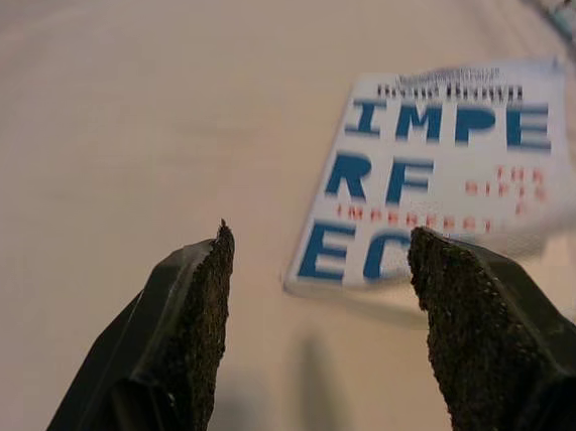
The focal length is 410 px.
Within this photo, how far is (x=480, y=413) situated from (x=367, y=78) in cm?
20.9

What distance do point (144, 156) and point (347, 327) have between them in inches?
5.39

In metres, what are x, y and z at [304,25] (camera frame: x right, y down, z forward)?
(0.011, -0.133, 0.283)

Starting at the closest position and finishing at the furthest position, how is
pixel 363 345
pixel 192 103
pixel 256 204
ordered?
pixel 363 345, pixel 256 204, pixel 192 103

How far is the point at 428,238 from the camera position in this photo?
0.327ft

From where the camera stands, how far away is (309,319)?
0.163 metres

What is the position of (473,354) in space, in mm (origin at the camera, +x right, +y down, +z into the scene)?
(33, 25, 73)

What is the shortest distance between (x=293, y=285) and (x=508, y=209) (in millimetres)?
99

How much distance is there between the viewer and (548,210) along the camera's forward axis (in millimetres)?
178

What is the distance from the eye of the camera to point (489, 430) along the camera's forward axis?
0.069 m

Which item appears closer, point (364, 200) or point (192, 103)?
point (364, 200)

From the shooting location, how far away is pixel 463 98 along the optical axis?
0.225 meters

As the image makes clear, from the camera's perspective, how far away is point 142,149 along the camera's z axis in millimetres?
219

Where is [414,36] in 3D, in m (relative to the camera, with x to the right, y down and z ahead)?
(0.084, -0.119, 0.269)

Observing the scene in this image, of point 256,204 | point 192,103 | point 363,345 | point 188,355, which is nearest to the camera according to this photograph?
point 188,355

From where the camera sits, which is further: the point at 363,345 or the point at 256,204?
the point at 256,204

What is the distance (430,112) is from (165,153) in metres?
0.143

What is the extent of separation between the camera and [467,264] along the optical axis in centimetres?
7.9

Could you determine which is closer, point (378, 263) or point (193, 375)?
point (193, 375)

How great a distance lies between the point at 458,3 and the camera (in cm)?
29.2

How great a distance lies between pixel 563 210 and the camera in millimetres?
180

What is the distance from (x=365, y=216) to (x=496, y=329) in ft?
0.379

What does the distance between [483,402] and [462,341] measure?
11mm
